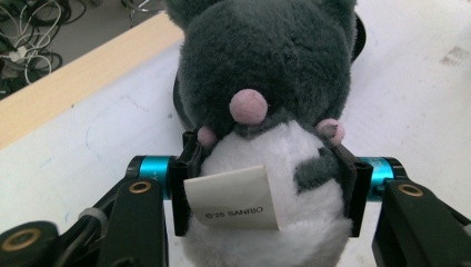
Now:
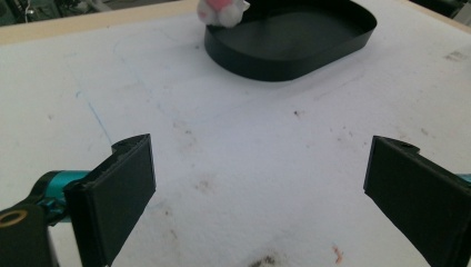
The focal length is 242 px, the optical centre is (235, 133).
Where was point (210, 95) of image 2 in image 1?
hidden
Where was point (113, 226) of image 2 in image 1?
on the gripper
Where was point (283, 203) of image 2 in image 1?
out of view
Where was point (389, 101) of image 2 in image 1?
[372, 152]
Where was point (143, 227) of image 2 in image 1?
out of view
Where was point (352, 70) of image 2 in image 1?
hidden
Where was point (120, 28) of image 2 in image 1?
[86, 104]
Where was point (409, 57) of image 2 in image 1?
[401, 70]
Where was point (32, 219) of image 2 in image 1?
on the gripper
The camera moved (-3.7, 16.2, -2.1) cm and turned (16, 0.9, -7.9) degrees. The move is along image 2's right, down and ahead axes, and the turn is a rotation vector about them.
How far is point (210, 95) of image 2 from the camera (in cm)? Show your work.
Match in image 1: hidden, so can't triangulate
Depth ≈ 25.7 cm
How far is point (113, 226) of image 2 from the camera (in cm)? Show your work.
Match in image 1: it moves with the camera, so can't triangulate
Depth ≈ 6.7 cm
